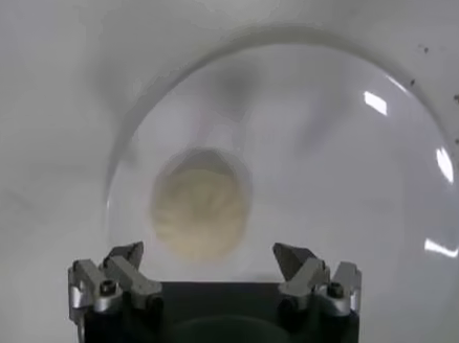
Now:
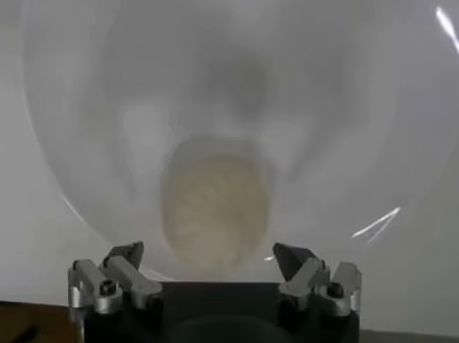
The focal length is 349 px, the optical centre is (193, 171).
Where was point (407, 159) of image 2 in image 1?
[419, 277]
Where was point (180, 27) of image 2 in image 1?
[217, 194]
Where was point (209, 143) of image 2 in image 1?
[245, 278]
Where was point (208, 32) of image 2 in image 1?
[238, 196]
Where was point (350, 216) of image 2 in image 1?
[375, 330]
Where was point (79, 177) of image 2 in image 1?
hidden
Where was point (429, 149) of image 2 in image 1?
[438, 267]
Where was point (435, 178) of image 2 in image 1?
[450, 290]
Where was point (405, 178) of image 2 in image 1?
[420, 293]
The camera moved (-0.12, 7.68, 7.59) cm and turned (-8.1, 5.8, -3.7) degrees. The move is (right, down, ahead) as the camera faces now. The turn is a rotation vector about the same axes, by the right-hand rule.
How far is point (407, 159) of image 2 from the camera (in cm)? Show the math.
Match in image 1: (419, 277)
Lens distortion: small
With the camera's turn undone = (419, 277) rotated by (8.1, -5.8, 3.7) degrees = (360, 233)
Shift in y = 233 - 159 = 74 px
Pixels from centre = 233 - 171 = 62 px
Depth = (focal length × move down - pixels from centre × move ahead) / shift = (349 × 7.68 - 62 × 7.59) / 74 = (2680.32 - 470.58) / 74 = 2209.74 / 74 = 29.9 cm
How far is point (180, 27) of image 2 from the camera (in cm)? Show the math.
Match in image 1: (217, 194)
Lens distortion: small
With the camera's turn undone = (217, 194) rotated by (8.1, -5.8, 3.7) degrees = (182, 145)
Shift in y = 145 - 27 = 118 px
Pixels from centre = 145 - 171 = -26 px
Depth = (focal length × move down - pixels from centre × move ahead) / shift = (349 × 7.68 - (-26) × 7.59) / 118 = (2680.32 - (-197.34)) / 118 = 2877.66 / 118 = 24.4 cm
